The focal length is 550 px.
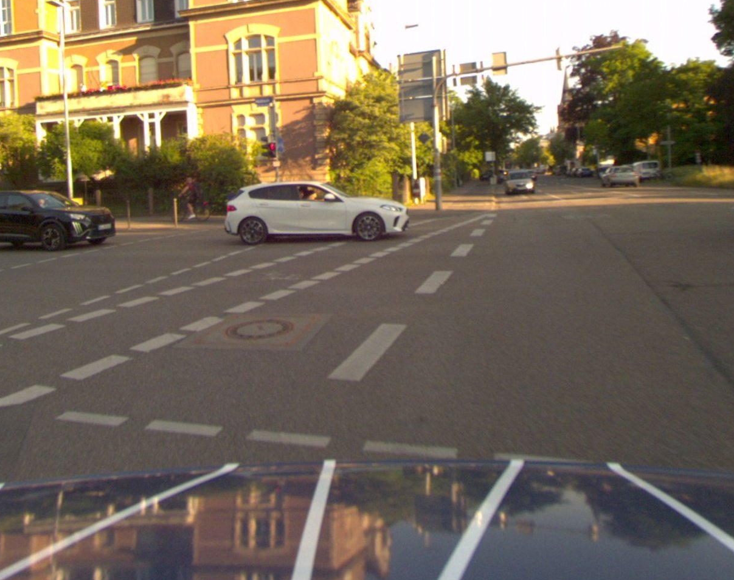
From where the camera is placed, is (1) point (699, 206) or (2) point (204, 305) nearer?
(2) point (204, 305)

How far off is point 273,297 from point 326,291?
776 mm

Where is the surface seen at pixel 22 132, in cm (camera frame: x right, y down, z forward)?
(-1869, -831, 2767)

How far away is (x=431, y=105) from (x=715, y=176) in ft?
69.9

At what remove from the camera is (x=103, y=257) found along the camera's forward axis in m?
12.5

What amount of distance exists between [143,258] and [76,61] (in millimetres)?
25839

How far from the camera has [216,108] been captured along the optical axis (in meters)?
28.1

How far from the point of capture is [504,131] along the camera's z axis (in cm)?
6429

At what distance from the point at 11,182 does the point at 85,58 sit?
8.46 meters

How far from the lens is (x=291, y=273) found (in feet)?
31.5

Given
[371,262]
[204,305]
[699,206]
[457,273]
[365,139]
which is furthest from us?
[365,139]

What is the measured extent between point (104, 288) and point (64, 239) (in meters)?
5.21

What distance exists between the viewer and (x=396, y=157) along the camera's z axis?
1282 inches

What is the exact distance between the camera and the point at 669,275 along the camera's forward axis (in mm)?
8256

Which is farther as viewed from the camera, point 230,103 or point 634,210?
point 230,103

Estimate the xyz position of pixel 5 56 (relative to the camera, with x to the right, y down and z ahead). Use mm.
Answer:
(-21988, -13842, 30113)

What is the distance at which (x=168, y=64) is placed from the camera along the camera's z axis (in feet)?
96.5

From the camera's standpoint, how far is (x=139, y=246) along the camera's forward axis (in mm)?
14576

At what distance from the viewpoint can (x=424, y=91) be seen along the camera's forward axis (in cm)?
2184

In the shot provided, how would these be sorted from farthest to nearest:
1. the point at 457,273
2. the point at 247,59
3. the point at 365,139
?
the point at 247,59 → the point at 365,139 → the point at 457,273

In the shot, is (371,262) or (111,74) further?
(111,74)

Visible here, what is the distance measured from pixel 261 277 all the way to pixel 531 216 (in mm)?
11681

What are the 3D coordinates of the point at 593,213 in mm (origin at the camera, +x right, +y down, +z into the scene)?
(7149, -2497, 18142)
